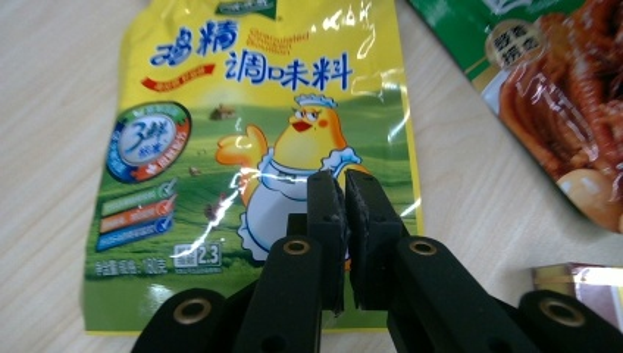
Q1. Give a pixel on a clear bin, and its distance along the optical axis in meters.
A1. I can't answer that: there isn't a clear bin in the photo.

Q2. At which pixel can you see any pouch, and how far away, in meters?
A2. 221,111, 0.137 metres

